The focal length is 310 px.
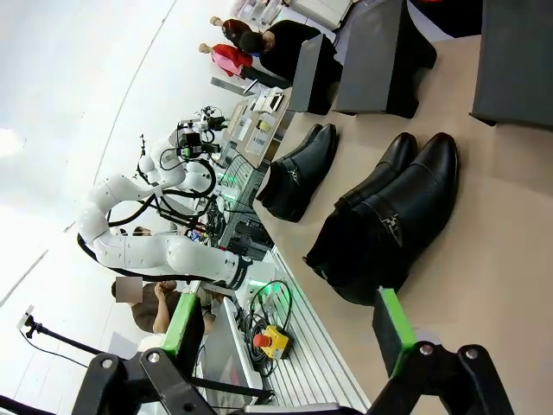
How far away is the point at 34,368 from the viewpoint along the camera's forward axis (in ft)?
5.883

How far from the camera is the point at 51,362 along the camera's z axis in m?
1.958

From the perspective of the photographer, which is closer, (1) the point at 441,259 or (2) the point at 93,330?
(1) the point at 441,259

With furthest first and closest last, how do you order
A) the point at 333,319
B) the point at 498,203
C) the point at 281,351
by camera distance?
the point at 281,351, the point at 333,319, the point at 498,203

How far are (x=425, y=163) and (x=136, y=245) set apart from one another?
33.62 inches

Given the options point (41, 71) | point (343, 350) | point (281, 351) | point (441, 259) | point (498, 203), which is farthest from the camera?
point (41, 71)

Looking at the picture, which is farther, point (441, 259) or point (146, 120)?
point (146, 120)

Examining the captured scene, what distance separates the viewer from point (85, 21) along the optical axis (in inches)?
133.92

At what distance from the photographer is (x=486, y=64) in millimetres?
291

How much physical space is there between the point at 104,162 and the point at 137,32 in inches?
78.75

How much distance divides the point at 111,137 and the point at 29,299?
2.566m

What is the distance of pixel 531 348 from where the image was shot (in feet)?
0.692

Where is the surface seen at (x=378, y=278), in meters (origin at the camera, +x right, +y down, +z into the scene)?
(0.135, 0.086, 0.394)

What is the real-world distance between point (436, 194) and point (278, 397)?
0.710m

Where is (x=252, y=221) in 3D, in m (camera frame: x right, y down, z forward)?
(-0.192, 0.064, 2.450)

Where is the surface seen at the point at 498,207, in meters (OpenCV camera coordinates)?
(0.265, -0.008, 0.309)

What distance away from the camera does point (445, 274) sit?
35.4 cm

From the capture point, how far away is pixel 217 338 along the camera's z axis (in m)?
1.260

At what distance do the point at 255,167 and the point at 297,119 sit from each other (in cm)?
100.9

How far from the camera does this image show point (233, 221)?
2.229 metres

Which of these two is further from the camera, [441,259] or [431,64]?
[431,64]

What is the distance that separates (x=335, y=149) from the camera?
761 millimetres

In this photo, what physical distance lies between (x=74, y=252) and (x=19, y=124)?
2.157 m
